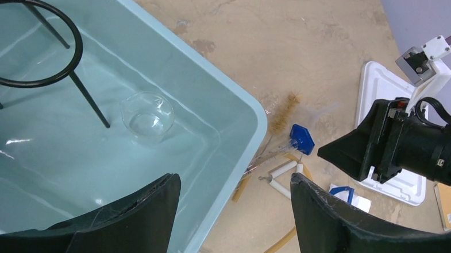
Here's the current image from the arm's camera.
Could you tell me how far to the left or right the teal bin seen at 75,164 is from the fingers (m)? Number only. Use signs: + is right.

-0.208

how far forward along the gripper's axis is the teal bin seen at 75,164 relative to the finger tips
(in m) Number only.

0.100

